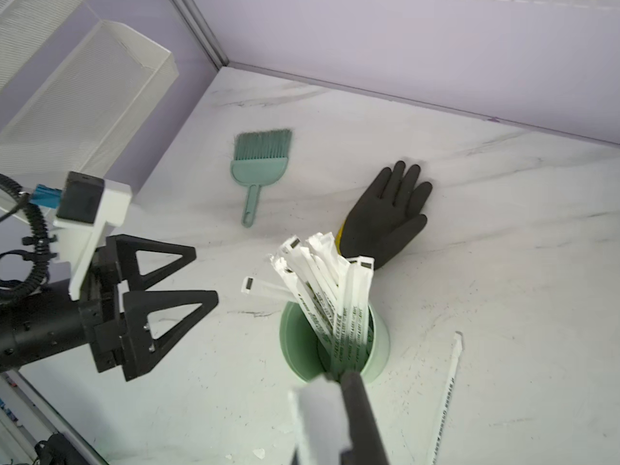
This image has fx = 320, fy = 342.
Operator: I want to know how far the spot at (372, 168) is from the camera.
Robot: 56 centimetres
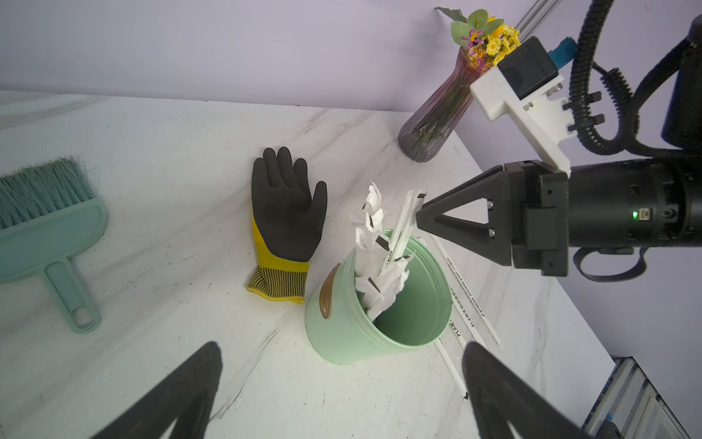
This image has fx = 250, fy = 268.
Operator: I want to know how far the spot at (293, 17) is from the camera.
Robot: 41 centimetres
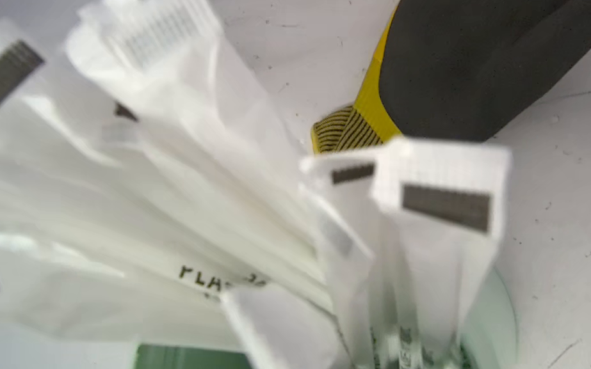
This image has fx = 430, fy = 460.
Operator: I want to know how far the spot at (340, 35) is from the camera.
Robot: 30 centimetres
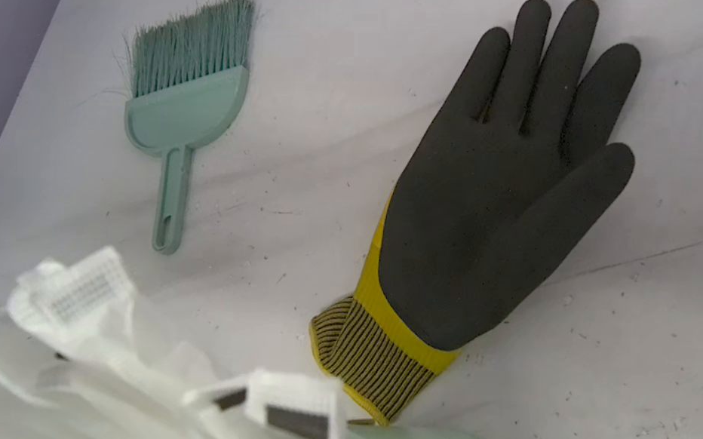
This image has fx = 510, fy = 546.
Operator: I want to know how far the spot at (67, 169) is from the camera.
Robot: 48 centimetres
